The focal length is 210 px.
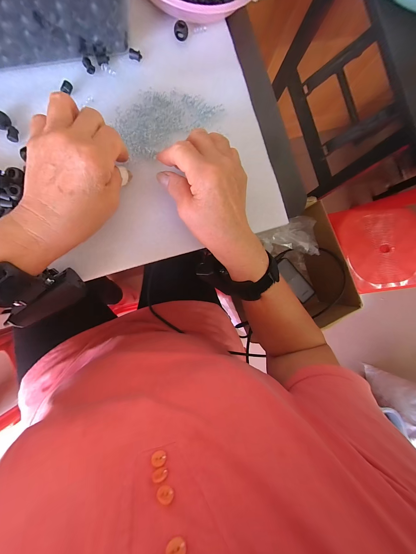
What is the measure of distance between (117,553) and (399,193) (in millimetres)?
1371

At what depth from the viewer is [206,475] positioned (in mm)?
168

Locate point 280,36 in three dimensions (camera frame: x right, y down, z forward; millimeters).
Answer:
(195, -652, 577)

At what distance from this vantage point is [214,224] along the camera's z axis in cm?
20.9

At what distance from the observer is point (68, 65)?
0.252 metres

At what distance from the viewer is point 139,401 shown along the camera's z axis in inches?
8.68

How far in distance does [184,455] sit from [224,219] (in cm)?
21.2

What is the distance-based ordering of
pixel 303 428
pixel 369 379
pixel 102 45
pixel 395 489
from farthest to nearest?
pixel 369 379
pixel 102 45
pixel 303 428
pixel 395 489

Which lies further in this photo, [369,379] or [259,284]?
[369,379]

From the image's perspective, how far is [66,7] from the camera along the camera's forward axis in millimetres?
204

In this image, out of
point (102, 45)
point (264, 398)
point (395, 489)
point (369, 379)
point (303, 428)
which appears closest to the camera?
point (395, 489)

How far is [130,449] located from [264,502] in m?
0.113

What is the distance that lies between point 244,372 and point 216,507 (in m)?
0.121

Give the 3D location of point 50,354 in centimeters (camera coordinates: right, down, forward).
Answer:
(-28.2, 14.0, 38.2)

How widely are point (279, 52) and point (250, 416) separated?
0.878 m

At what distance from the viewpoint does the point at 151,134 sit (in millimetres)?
260

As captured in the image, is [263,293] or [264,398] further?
[263,293]

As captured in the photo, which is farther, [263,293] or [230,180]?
[263,293]

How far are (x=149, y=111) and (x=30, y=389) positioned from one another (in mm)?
474

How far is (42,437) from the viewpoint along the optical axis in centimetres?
19.2

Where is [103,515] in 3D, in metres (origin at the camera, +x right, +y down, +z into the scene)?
(-0.072, 0.165, 0.147)

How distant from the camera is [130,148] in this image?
25.7 centimetres

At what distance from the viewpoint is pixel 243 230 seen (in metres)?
0.224
